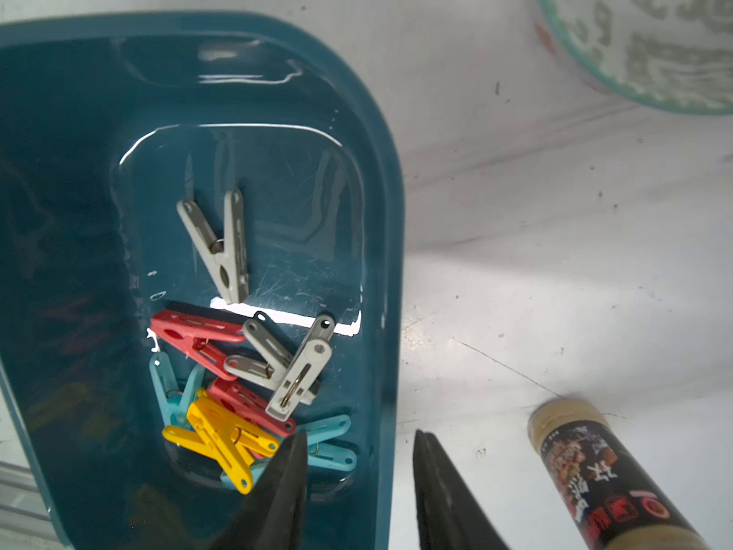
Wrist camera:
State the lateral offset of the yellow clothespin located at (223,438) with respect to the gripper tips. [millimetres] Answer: For the yellow clothespin located at (223,438): 78 mm to the left.
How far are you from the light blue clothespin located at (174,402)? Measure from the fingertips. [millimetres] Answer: Looks like 155 mm.
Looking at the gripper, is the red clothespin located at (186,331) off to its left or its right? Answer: My answer: left.
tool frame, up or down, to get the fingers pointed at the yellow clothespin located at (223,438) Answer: In the gripper frame, the vertical direction toward the yellow clothespin located at (223,438) is down.
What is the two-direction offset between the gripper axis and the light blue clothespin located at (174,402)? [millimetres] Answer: The sideways and vertical offset from the gripper's axis to the light blue clothespin located at (174,402) is 118 mm to the left and 65 mm down.
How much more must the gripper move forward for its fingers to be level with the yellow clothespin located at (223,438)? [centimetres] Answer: 5.3 cm in the pointing direction.
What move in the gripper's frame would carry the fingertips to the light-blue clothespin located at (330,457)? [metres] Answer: Using the gripper's own axes, the move from the fingertips to the light-blue clothespin located at (330,457) is 0.020 m to the left, 0.093 m down and 0.062 m forward.
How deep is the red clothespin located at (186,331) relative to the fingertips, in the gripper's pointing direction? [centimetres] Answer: 7.9 cm more.
